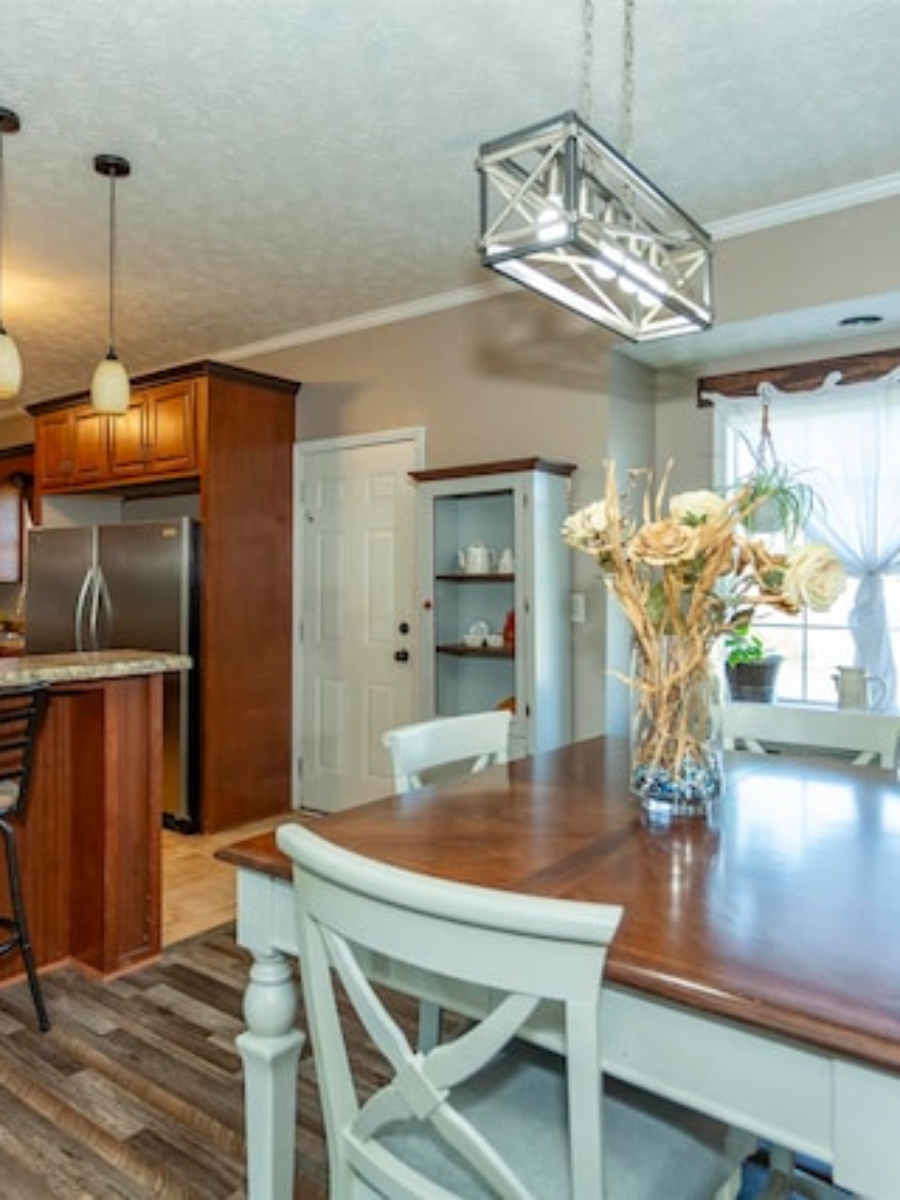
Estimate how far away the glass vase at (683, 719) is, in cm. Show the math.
Opposite edges: (673, 636), (673, 820)
Actual size ≈ 35.1 cm
Size in the image = 820 - 636 = 184 px
Focal length ≈ 860 px
Depth = focal length * actual size / size in the image = 860 * 35.1 / 184 = 164.1 cm
